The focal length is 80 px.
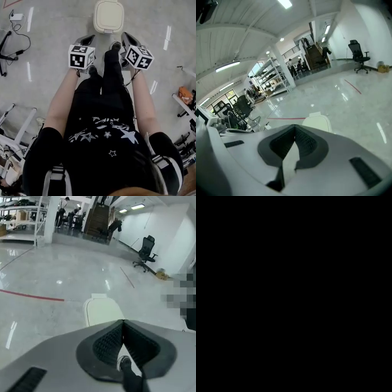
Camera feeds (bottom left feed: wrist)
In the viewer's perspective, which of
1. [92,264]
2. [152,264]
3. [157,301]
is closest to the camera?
[157,301]

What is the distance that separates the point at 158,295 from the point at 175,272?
2.312m

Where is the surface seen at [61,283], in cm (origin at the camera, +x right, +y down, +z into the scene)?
(-49.7, -12.6, 113.2)

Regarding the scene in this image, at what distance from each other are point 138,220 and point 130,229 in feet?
2.644

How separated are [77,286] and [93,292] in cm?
23.2

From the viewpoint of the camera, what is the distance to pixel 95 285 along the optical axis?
1255 mm

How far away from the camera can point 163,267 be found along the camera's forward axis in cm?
217.6

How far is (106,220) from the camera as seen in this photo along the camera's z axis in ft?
14.522

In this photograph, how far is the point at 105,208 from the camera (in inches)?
179.97

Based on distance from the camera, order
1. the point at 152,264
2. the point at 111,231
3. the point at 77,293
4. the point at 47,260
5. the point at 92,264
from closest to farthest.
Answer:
the point at 77,293 → the point at 47,260 → the point at 92,264 → the point at 152,264 → the point at 111,231

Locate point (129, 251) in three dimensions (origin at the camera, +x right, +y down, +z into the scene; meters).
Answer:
(1.175, -1.692, 2.841)

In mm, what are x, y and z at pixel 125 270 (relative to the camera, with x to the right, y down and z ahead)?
(678, -593, 1969)

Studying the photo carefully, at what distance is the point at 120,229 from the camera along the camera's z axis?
265.7 centimetres

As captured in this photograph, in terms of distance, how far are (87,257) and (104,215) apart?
530.8 cm

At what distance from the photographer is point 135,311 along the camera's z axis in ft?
3.369

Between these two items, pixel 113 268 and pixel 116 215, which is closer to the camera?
pixel 113 268

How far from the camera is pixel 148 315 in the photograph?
39.71 inches

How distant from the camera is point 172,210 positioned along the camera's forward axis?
1195mm

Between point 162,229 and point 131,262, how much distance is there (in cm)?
174.4

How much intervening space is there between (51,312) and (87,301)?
0.529m

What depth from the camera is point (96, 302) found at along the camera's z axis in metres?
0.493

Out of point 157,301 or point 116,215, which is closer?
point 157,301

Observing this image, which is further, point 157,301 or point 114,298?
point 157,301
